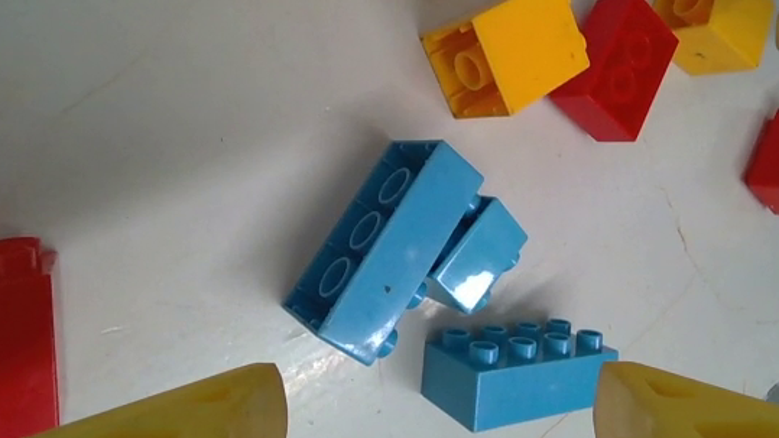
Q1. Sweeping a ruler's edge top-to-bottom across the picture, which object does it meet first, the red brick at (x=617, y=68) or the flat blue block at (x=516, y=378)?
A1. the red brick

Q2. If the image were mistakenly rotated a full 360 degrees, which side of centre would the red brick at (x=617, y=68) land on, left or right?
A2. right

